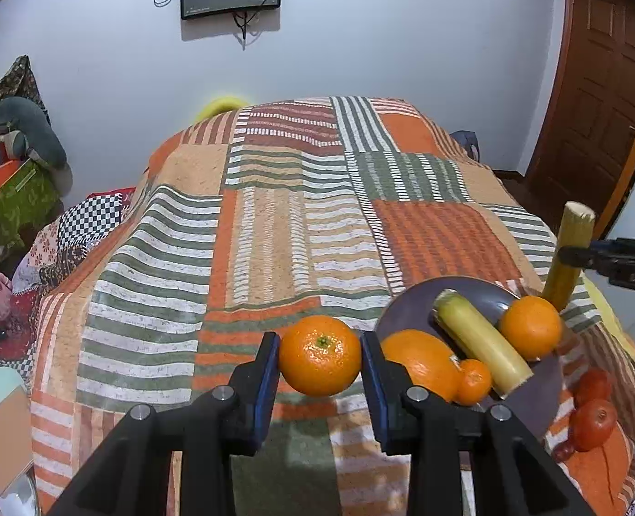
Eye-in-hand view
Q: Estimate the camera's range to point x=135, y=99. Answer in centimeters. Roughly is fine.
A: Roughly 92 centimeters from the viewpoint.
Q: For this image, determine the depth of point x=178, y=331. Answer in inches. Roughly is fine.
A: Its depth is about 9 inches.
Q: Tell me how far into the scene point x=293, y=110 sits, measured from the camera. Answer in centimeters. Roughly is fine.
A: It's 53 centimeters away.
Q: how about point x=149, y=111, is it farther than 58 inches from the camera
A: no
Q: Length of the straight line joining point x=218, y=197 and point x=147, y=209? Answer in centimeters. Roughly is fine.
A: About 10 centimeters apart.
